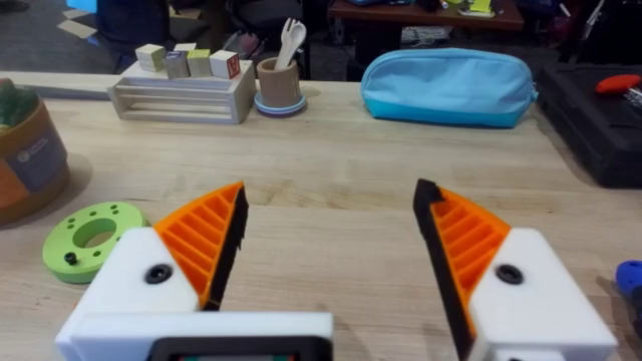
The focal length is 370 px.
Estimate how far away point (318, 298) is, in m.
0.316
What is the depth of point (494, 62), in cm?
48.5
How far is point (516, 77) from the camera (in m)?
0.487
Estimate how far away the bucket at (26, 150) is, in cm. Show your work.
Physical size ≈ 12.2 cm
Opposite edges: (35, 97), (35, 212)
Size in pixels = 212 − 97 = 115 px
Depth = focal length × physical size / size in pixels = 370 × 12.2 / 115 = 39.3 cm
